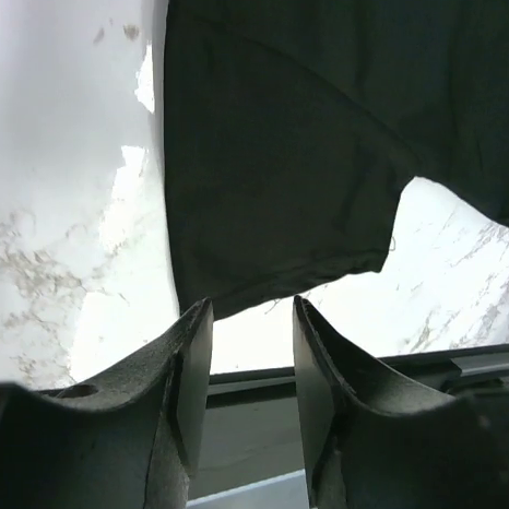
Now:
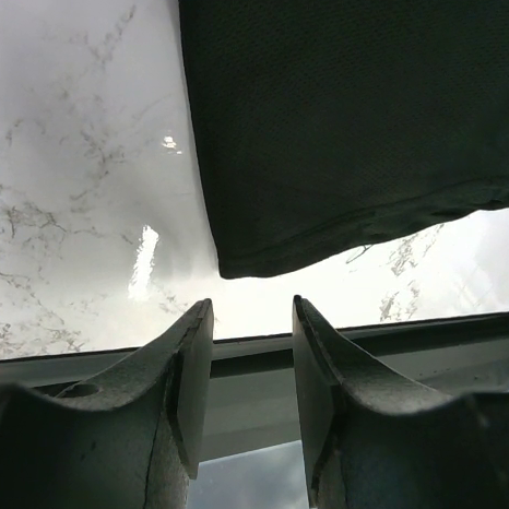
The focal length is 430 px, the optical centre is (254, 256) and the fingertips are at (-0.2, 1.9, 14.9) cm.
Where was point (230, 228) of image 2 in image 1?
[188, 286]
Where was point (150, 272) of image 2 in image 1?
[134, 320]
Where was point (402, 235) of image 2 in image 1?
[299, 292]
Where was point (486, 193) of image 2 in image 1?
[348, 263]
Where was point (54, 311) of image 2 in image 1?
[67, 350]
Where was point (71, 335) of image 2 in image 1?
[74, 372]
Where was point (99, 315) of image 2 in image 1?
[97, 354]
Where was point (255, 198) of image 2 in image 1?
[203, 268]
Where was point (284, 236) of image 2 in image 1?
[222, 292]
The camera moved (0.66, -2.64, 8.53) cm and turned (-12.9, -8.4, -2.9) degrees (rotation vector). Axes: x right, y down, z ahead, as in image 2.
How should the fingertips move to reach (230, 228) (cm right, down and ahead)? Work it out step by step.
Same point in image 1: (188, 286)
Lens distortion: small
Without the rotation = (188, 286) rotated by (12.9, 8.4, 2.9) degrees = (252, 187)
Shift in y = 187 - 228 = -41 px
Pixels from centre = 187 - 256 = -69 px
Depth = (focal length · move down - pixels from centre · move ahead) / shift = (430 · (-2.64) - (-69) · 8.53) / (-41) = (-1135.2 - (-588.57)) / (-41) = -546.63 / (-41) = 13.3 cm
Right of the camera = (x - centre x) · depth / focal length = (230 - 254) · 13.3 / 430 = -0.7 cm
Down from the camera = (y - centre y) · depth / focal length = (228 - 256) · 13.3 / 430 = -0.9 cm
Offset = (right, down, depth) - fingertips = (-0.7, -0.9, 13.3) - (-0.2, 1.9, 14.9) = (-0.5, -2.8, -1.6) cm
Between the fingers? no
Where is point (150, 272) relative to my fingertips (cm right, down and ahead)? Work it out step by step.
Same point in image 1: (134, 320)
Lens distortion: small
Without the rotation = (134, 320) rotated by (12.9, 8.4, 2.9) degrees = (200, 218)
Shift in y = 218 - 272 = -54 px
Pixels from centre = 218 - 256 = -38 px
Depth = (focal length · move down - pixels from centre · move ahead) / shift = (430 · (-2.64) - (-38) · 8.53) / (-54) = (-1135.2 - (-324.14)) / (-54) = -811.06 / (-54) = 15.0 cm
Right of the camera = (x - centre x) · depth / focal length = (150 - 254) · 15.0 / 430 = -3.6 cm
Down from the camera = (y - centre y) · depth / focal length = (272 - 256) · 15.0 / 430 = 0.6 cm
Offset = (right, down, depth) - fingertips = (-3.6, 0.6, 15.0) - (-0.2, 1.9, 14.9) = (-3.4, -1.3, 0.1) cm
Between the fingers? maybe
